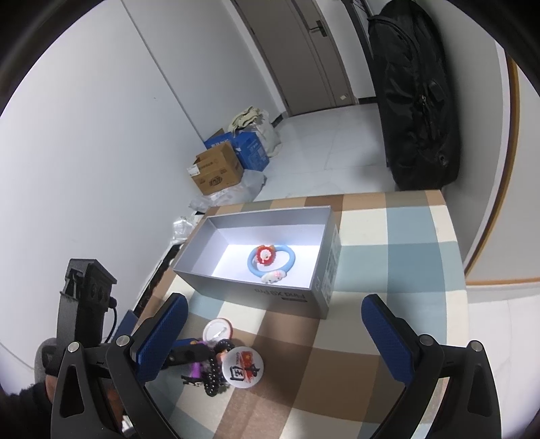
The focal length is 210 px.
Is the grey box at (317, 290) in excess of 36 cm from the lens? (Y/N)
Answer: N
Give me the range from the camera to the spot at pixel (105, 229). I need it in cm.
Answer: 75.8 cm
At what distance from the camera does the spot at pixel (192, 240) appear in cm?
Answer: 26.8 cm
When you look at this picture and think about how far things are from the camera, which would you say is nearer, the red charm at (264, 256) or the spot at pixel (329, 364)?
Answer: The spot at pixel (329, 364)
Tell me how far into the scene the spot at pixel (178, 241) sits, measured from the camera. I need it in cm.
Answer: 111.6 cm
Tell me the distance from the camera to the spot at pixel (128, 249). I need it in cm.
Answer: 87.2 cm
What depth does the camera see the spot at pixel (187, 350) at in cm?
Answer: 15.6 cm
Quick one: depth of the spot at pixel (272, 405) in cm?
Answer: 14.4 cm
